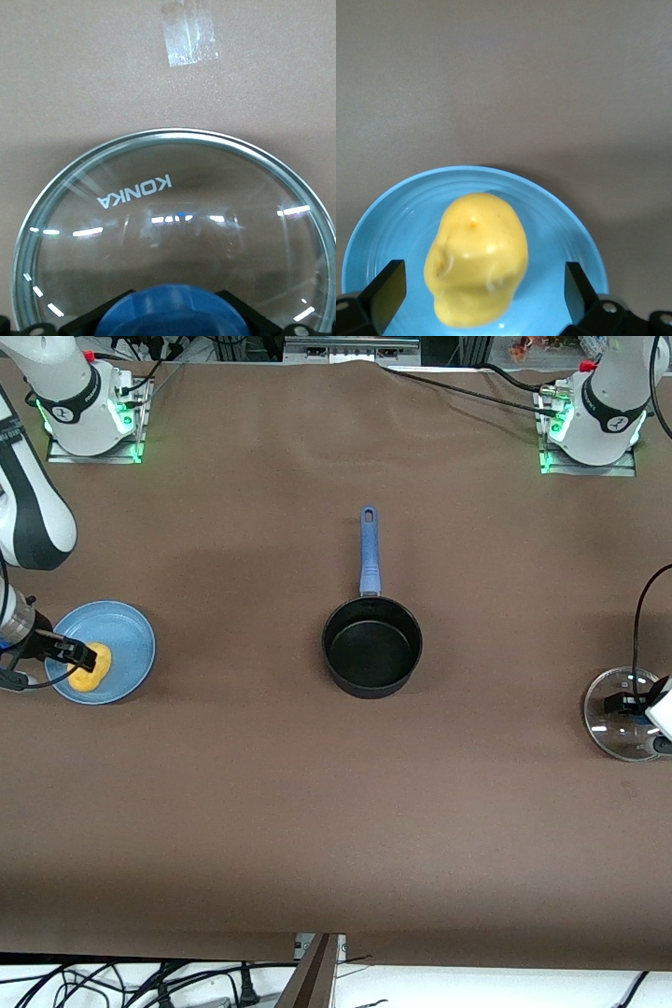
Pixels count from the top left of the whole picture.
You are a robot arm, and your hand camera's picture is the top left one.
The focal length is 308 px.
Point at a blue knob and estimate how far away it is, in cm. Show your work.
Position in the image: (173, 325)
Edges: (98, 323), (245, 323)
Apparent size = 245 − 98 = 147 px
Real size ≈ 5.4 cm
Distance from the camera = focal length × real size ÷ apparent size = 308 × 5.4 ÷ 147 = 11.3 cm
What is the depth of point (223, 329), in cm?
10.5
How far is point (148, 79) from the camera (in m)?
0.16
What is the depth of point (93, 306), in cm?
17.4
